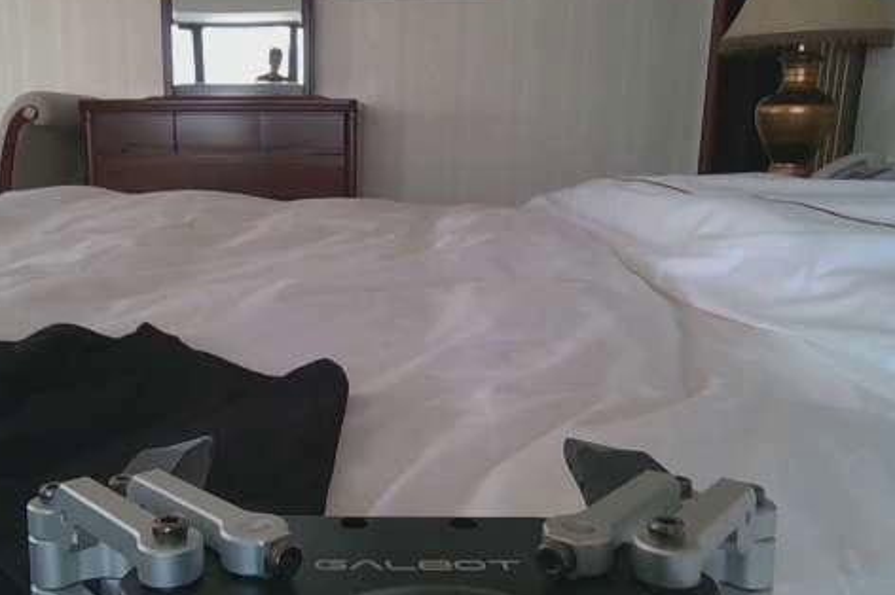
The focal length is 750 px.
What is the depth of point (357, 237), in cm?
103.0
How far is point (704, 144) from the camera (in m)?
3.287
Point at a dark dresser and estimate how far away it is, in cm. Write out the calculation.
Location: (285, 148)
Opposite edges: (86, 146), (355, 146)
Size in the image = 355 - 86 = 269 px
Real size ≈ 112.6 cm
Distance = focal length * real size / size in the image = 750 * 112.6 / 269 = 313.9 cm
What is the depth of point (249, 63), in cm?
341.4
